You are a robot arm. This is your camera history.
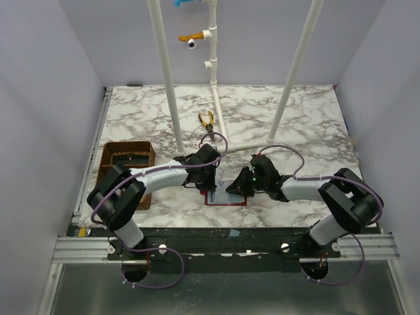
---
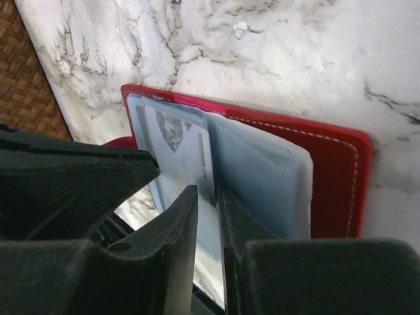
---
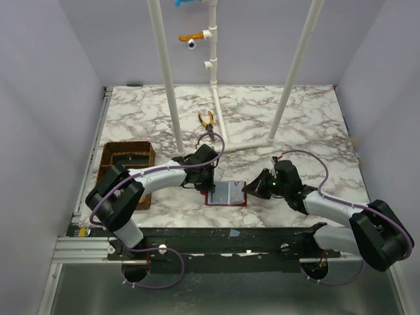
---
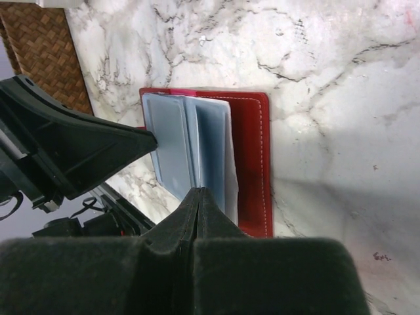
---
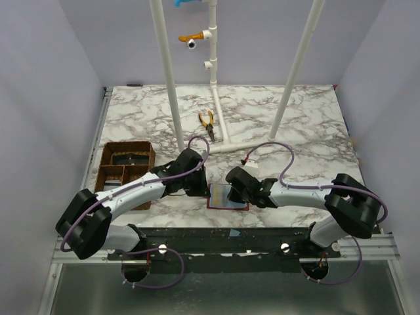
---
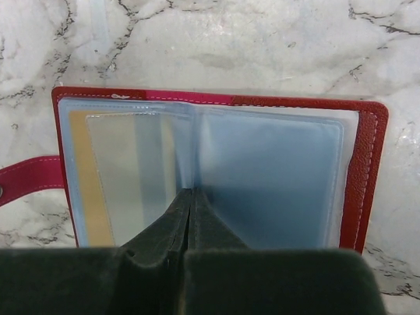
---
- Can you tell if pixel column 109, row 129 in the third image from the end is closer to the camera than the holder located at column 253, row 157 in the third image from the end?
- No
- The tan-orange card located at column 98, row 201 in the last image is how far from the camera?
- Approximately 16.5 cm
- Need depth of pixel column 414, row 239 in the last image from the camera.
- Approximately 12.3 cm
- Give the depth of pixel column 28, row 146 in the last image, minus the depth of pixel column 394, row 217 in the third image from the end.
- 8.0 cm
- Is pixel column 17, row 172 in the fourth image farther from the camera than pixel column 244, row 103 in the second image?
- Yes
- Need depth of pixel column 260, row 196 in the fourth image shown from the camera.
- Approximately 16.6 cm
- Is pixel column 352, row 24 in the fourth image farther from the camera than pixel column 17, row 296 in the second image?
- Yes
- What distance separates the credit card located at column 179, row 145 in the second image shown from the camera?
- Approximately 15.1 cm
